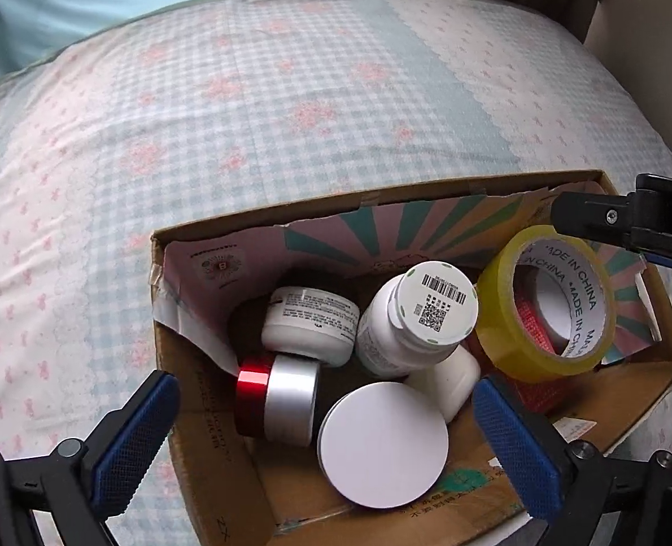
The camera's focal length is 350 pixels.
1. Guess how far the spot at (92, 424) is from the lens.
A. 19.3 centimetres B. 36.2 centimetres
A
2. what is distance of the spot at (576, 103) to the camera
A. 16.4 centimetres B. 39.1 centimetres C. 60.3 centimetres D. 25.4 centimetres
B
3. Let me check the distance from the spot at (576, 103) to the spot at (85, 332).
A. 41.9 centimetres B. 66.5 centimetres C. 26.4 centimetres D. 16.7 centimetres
B
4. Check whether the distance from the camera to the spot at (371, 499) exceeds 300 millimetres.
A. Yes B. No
B
